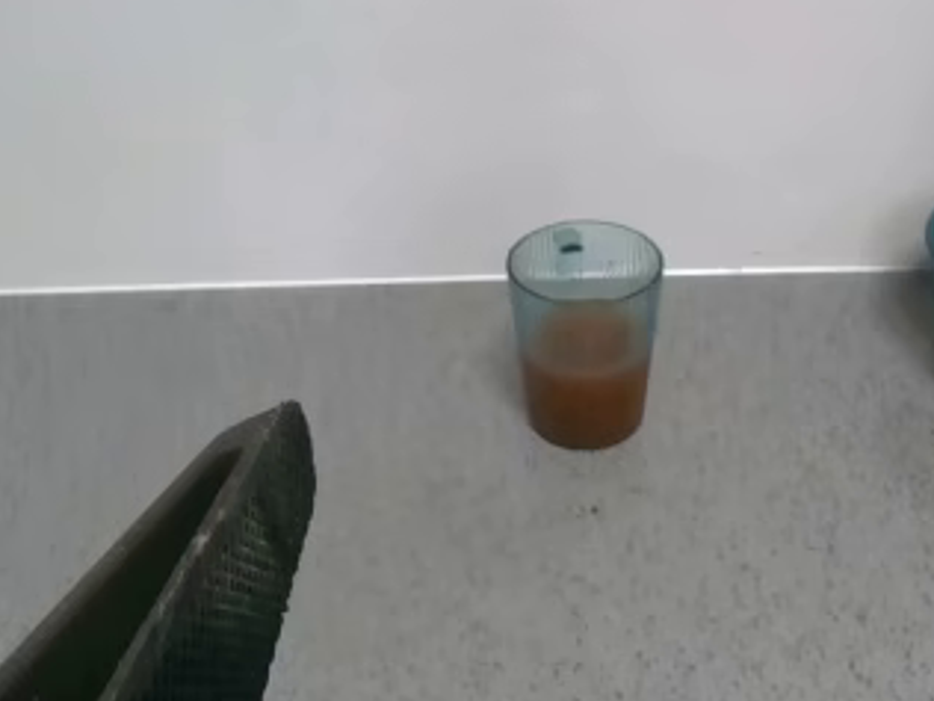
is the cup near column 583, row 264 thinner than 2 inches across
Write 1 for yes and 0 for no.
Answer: 0
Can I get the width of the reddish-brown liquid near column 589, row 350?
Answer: 2.7 inches
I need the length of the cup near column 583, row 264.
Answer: 5.1 inches
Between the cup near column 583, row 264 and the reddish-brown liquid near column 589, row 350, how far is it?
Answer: 3.0 inches
